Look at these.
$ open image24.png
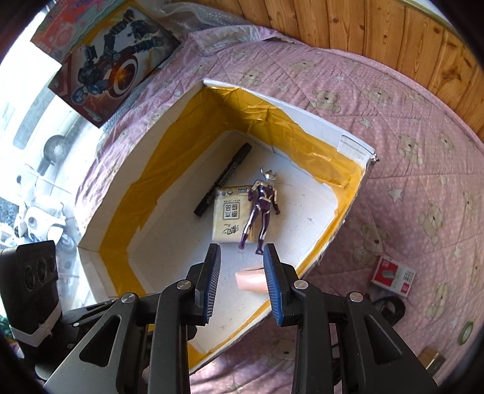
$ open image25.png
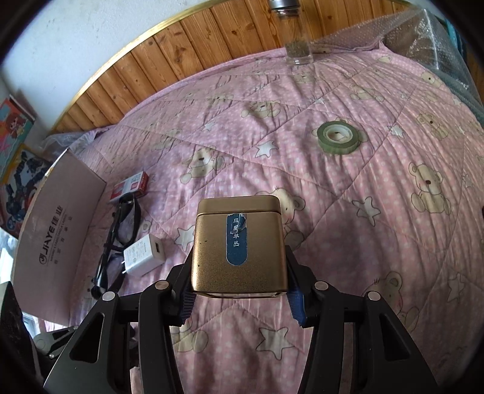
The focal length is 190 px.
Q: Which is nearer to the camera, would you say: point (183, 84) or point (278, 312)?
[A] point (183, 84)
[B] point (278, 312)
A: B
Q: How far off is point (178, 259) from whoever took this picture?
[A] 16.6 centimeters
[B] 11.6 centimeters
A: A
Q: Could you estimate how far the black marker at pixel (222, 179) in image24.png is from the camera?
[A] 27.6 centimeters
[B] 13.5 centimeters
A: A
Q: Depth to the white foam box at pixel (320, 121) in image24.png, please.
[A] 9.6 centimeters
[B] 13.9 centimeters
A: B
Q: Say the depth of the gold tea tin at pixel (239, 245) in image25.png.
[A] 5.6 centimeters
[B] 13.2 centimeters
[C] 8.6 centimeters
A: C
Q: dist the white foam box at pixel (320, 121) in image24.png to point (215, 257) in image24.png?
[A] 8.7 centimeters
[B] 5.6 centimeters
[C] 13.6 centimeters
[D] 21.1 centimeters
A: C
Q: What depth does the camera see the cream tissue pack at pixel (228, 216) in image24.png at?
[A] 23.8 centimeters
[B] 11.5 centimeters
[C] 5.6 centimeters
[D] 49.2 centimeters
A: A
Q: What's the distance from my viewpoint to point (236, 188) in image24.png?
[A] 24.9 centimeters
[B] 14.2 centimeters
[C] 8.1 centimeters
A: A
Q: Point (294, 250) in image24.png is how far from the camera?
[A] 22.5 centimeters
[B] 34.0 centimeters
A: A
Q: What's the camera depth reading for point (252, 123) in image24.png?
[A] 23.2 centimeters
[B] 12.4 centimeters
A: A
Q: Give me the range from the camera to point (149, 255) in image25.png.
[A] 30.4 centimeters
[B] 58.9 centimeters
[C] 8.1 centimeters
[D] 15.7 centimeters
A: D
